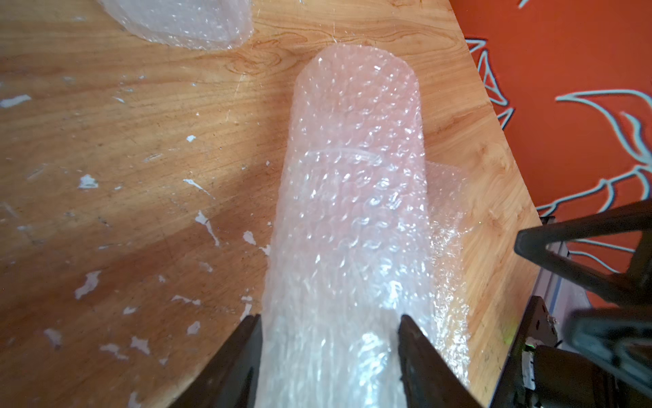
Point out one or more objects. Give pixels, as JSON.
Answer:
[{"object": "roll", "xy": [356, 177]}]

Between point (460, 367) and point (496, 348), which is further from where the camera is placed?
point (496, 348)

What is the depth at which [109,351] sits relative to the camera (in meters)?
0.101

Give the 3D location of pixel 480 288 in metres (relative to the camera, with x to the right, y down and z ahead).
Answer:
(0.176, 0.098, 0.265)

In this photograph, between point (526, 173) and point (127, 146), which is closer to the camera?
point (127, 146)

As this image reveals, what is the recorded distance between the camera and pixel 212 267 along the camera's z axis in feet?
0.422

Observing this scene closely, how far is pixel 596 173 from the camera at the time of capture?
1.329ft

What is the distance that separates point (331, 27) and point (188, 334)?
0.257 meters

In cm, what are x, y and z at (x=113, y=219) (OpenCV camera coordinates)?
(-10.5, 1.0, 11.1)

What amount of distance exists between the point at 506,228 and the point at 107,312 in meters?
0.429

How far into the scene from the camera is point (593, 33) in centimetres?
35.0

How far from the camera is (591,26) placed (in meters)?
0.349

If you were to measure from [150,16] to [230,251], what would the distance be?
14.1 cm

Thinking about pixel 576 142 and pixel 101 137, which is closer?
pixel 101 137

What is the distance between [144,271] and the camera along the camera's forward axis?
0.372 ft

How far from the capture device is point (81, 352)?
3.83 inches

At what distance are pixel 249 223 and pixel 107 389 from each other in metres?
0.090

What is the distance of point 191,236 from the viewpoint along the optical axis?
0.126m
